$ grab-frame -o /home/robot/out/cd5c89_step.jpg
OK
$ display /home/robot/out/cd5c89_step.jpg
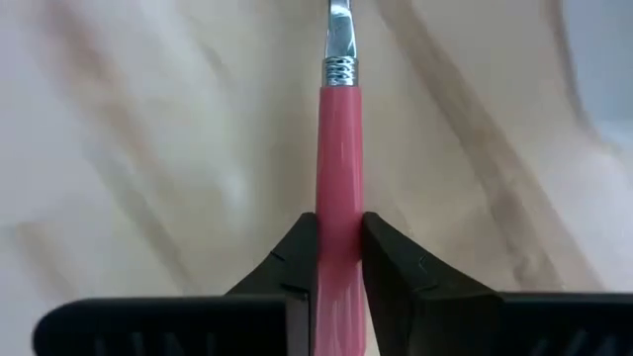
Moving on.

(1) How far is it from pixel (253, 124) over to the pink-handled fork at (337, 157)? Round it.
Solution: 4 cm.
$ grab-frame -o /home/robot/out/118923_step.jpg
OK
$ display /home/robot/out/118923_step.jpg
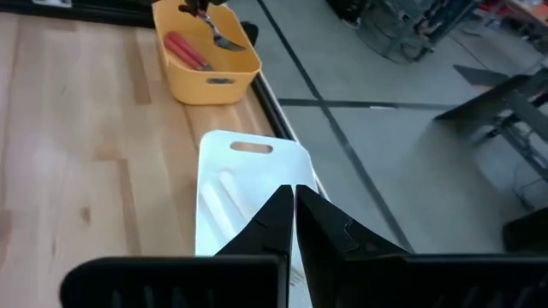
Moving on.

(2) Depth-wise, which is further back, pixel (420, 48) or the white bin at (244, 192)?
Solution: Pixel (420, 48).
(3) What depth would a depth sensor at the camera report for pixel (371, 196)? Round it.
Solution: 167 cm.
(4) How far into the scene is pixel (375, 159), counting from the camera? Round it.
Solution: 190 cm.
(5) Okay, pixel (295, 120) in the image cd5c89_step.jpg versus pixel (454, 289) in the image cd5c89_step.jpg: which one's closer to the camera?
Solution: Pixel (454, 289) in the image cd5c89_step.jpg.
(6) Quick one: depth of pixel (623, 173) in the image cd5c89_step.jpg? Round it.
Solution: 13 cm.
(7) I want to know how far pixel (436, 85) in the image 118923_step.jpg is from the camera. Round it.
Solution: 303 cm.
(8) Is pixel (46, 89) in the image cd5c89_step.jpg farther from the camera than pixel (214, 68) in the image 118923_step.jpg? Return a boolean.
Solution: False
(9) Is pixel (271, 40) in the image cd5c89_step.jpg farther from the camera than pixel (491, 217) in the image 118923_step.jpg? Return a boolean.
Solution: False
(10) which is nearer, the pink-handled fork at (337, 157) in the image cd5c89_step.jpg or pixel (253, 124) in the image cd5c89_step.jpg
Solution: The pink-handled fork at (337, 157) in the image cd5c89_step.jpg.
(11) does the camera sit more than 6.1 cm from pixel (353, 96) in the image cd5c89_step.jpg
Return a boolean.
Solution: True
